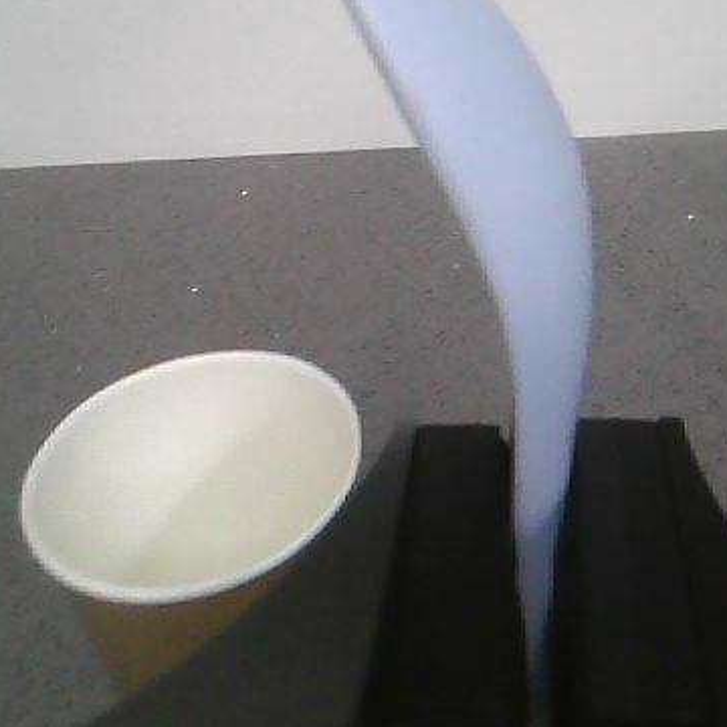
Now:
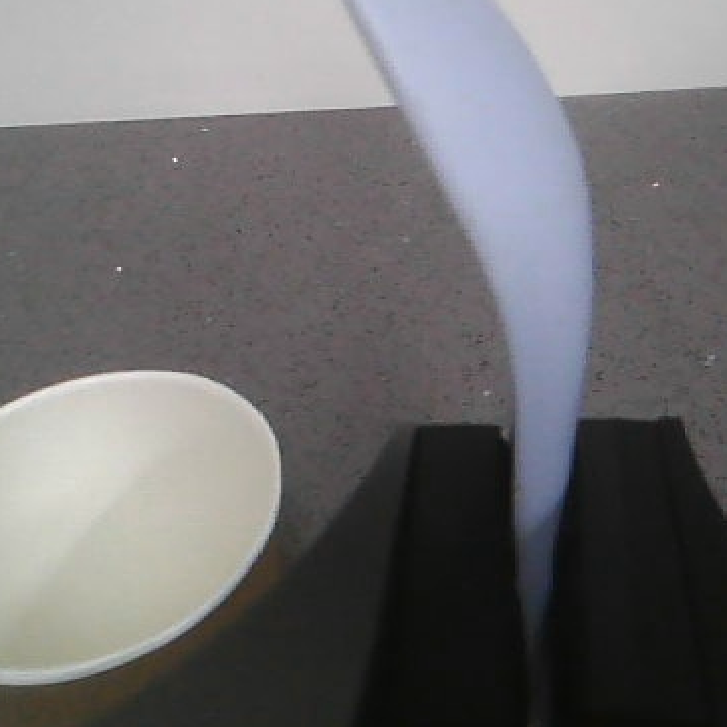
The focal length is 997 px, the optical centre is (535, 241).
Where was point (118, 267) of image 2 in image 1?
[194, 288]
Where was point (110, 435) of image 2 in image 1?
[210, 409]
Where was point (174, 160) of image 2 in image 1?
[244, 193]
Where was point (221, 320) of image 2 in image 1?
[287, 335]
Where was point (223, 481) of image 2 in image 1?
[308, 450]
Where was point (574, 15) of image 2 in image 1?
[614, 60]
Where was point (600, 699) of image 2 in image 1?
on the gripper
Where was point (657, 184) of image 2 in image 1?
[692, 217]
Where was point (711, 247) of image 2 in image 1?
out of view
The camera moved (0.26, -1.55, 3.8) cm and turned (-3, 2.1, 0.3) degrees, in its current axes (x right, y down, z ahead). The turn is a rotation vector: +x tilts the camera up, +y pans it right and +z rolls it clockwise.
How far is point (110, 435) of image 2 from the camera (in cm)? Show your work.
In image 1: (210, 409)
Lens distortion: small
With the camera's turn undone = (210, 409) rotated by (3, -2.1, -0.3) degrees = (172, 359)
Parallax in y = 359 − 435 = -76 px
Pixels from centre = 359 − 241 = 118 px
Depth = (focal length × move down − pixels from centre × move ahead) ÷ parallax = (997 × (-1.55) − 118 × 3.8) ÷ (-76) = (-1545.35 − 448.4) ÷ (-76) = -1993.75 ÷ (-76) = 26.2 cm
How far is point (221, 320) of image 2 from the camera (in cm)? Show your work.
In image 1: (287, 335)
Lens distortion: small
With the camera's turn undone = (287, 335) rotated by (3, -2.1, -0.3) degrees = (249, 285)
Parallax in y = 285 − 320 = -35 px
Pixels from centre = 285 − 241 = 44 px
Depth = (focal length × move down − pixels from centre × move ahead) ÷ parallax = (997 × (-1.55) − 44 × 3.8) ÷ (-35) = (-1545.35 − 167.2) ÷ (-35) = -1712.55 ÷ (-35) = 48.9 cm
